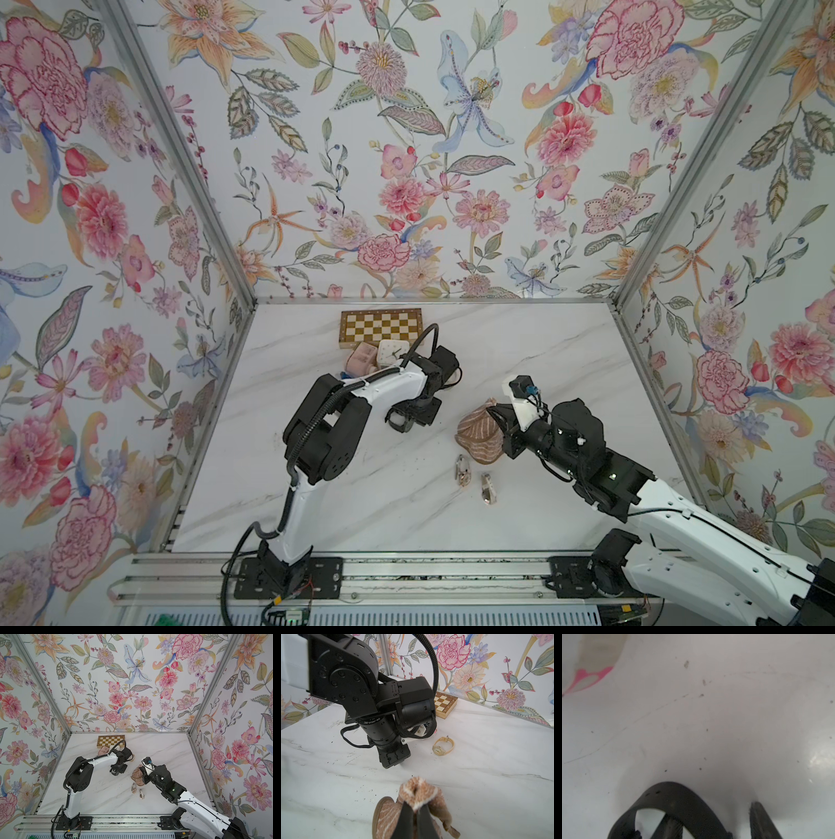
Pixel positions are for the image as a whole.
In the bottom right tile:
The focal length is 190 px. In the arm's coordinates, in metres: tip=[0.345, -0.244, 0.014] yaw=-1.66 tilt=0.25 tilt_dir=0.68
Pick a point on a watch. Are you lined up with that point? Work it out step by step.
Watch: pixel (670, 794)
Going straight down, the gripper lands at: (722, 809)
Offset right in the image ≈ -0.025 m
Offset up in the image ≈ 0.011 m
Image right, in the arm's axes = (cos(yaw), sin(yaw)) = (cos(-1.66), sin(-1.66)) = (-0.089, -0.996)
Image up, in the arm's axes = (-sin(yaw), cos(yaw)) = (0.996, -0.089)
Move = offset right × image right + offset up × image up = -0.025 × (-0.089, -0.996) + 0.011 × (0.996, -0.089) = (0.013, 0.024) m
Goal = tip + move = (0.345, -0.244) + (0.013, 0.024) = (0.358, -0.220) m
Distance to move = √(0.013² + 0.024²) = 0.027 m
Lined up (within 0.02 m)? 0.027 ≥ 0.02, so no
